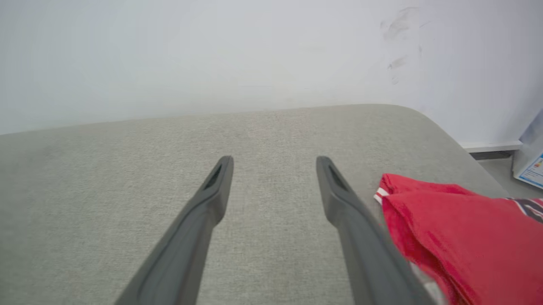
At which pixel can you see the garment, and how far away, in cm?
(458, 237), 15.5 centimetres
